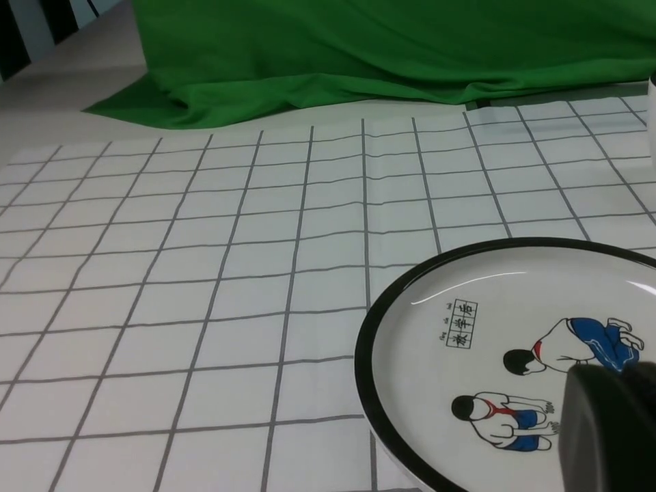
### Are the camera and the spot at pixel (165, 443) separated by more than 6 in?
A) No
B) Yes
B

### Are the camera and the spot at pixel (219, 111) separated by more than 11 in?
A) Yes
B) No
A

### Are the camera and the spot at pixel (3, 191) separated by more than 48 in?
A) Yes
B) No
B

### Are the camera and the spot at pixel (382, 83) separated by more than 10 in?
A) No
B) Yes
B

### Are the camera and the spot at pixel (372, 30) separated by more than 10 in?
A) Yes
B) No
A

